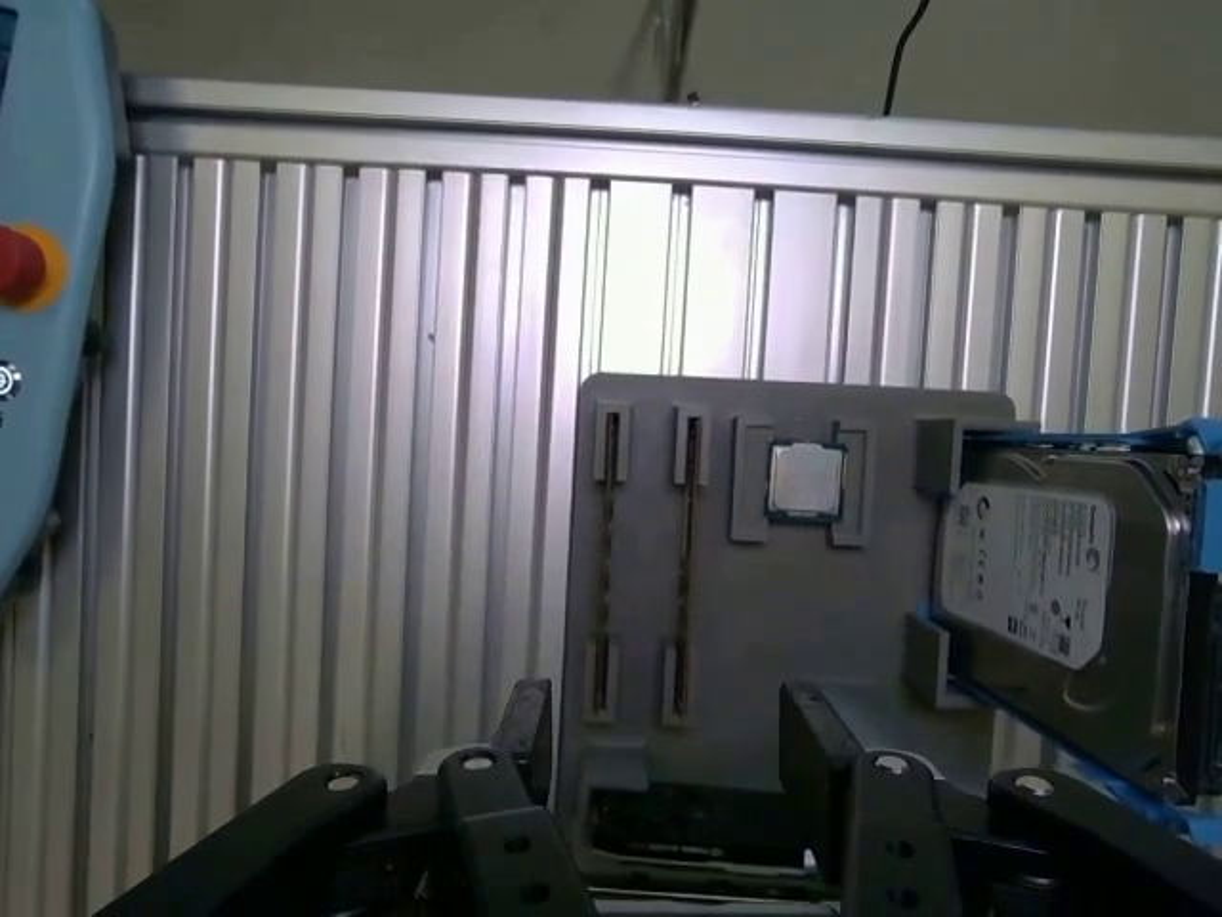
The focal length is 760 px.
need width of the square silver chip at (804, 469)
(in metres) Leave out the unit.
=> 0.032
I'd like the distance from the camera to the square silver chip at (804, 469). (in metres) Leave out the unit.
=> 0.343
